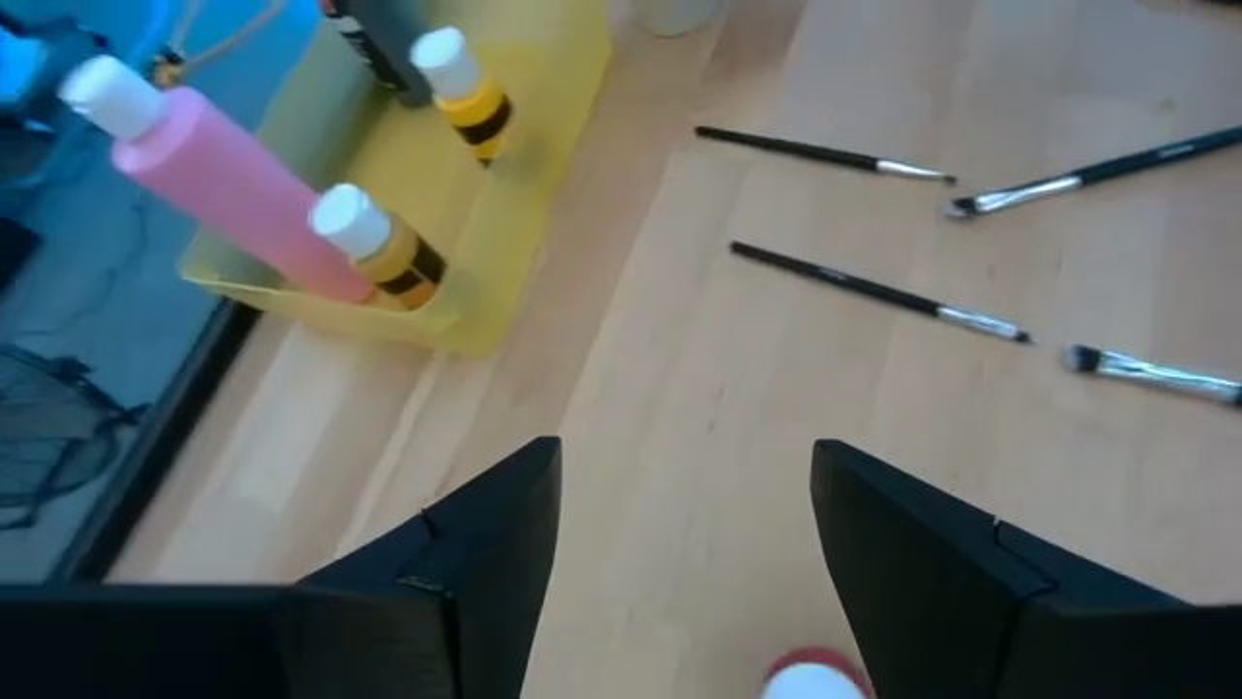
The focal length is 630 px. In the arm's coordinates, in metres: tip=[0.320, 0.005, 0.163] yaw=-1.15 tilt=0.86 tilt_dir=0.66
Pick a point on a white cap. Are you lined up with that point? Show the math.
White cap: pixel (105, 94)
Going straight down, the gripper lands at: (767, 588)
Error right in the image ≈ -0.238 m
Error up in the image ≈ 0.181 m
Image right, in the arm's axes = (cos(yaw), sin(yaw)) = (cos(-1.15), sin(-1.15)) = (0.408, -0.913)
Image up, in the arm's axes = (-sin(yaw), cos(yaw)) = (0.913, 0.408)
Move = error right * image right + error up * image up = -0.238 * (0.408, -0.913) + 0.181 * (0.913, 0.408) = (0.068, 0.291) m
Target = tip + move = (0.320, 0.005) + (0.068, 0.291) = (0.388, 0.296) m
Length of the move = sqrt(0.068^2 + 0.291^2) = 0.299 m
Lined up (within 0.02 m)? 0.299 >= 0.02, so no
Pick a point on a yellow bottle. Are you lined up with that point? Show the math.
Yellow bottle: pixel (472, 99)
Going straight down, the gripper lands at: (767, 588)
Error right in the image ≈ -0.118 m
Error up in the image ≈ 0.229 m
Image right, in the arm's axes = (cos(yaw), sin(yaw)) = (cos(-1.15), sin(-1.15)) = (0.408, -0.913)
Image up, in the arm's axes = (-sin(yaw), cos(yaw)) = (0.913, 0.408)
Move = error right * image right + error up * image up = -0.118 * (0.408, -0.913) + 0.229 * (0.913, 0.408) = (0.161, 0.201) m
Target = tip + move = (0.320, 0.005) + (0.161, 0.201) = (0.481, 0.206) m
Length of the move = sqrt(0.161^2 + 0.201^2) = 0.258 m
Lined up (within 0.02 m)? 0.258 >= 0.02, so no
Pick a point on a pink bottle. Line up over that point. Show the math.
Pink bottle: pixel (187, 154)
Going straight down, the gripper lands at: (767, 588)
Error right in the image ≈ -0.226 m
Error up in the image ≈ 0.175 m
Image right, in the arm's axes = (cos(yaw), sin(yaw)) = (cos(-1.15), sin(-1.15)) = (0.408, -0.913)
Image up, in the arm's axes = (-sin(yaw), cos(yaw)) = (0.913, 0.408)
Move = error right * image right + error up * image up = -0.226 * (0.408, -0.913) + 0.175 * (0.913, 0.408) = (0.068, 0.278) m
Target = tip + move = (0.320, 0.005) + (0.068, 0.278) = (0.388, 0.283) m
Length of the move = sqrt(0.068^2 + 0.278^2) = 0.286 m
Lined up before the move (within 0.02 m)? 0.286 >= 0.02, so no
